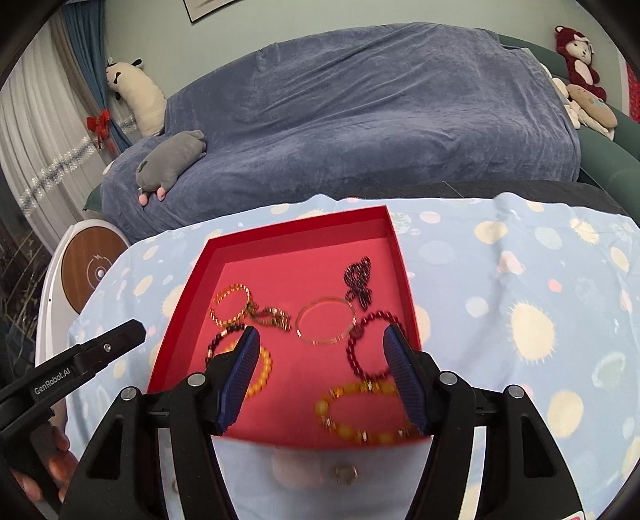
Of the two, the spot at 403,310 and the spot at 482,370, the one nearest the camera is the spot at 482,370.
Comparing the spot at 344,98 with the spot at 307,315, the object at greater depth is the spot at 344,98.
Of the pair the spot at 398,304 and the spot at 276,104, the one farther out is the spot at 276,104.
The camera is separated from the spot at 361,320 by 0.229 m.
